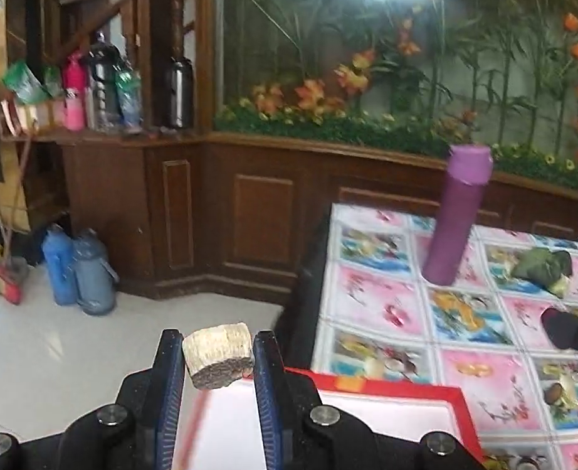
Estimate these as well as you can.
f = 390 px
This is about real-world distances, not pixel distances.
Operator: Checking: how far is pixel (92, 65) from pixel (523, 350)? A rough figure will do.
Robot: roughly 1.9 m
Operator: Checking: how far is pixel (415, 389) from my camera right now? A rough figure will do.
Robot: roughly 0.4 m
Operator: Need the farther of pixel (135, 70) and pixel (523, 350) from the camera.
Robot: pixel (135, 70)
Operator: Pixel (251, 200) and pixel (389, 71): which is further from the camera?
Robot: pixel (251, 200)
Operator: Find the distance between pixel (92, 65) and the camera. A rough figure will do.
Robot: roughly 1.5 m
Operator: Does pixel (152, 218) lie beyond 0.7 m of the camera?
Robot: yes
